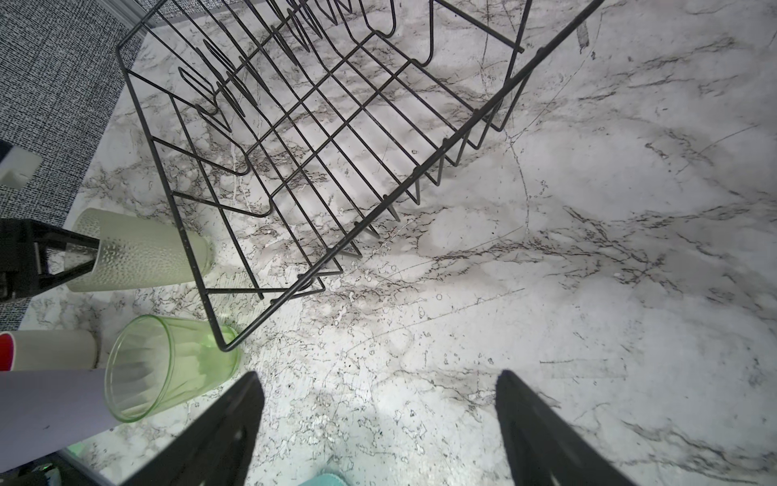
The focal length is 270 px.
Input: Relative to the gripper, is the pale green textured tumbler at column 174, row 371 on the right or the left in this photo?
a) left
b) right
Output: a)
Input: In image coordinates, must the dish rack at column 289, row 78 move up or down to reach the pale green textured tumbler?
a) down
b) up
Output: a)
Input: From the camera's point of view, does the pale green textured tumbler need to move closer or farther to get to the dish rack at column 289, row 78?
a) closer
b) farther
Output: b)
